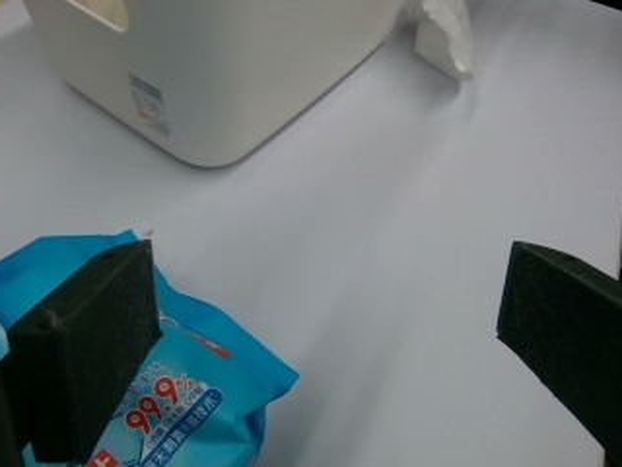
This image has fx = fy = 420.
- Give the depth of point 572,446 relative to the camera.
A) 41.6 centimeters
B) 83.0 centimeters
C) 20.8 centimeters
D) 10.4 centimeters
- C) 20.8 centimeters
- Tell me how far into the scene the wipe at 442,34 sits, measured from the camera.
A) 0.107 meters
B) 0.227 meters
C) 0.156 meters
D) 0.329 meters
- D) 0.329 meters
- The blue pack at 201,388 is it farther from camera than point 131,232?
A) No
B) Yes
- A) No
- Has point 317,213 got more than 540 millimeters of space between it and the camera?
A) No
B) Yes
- A) No
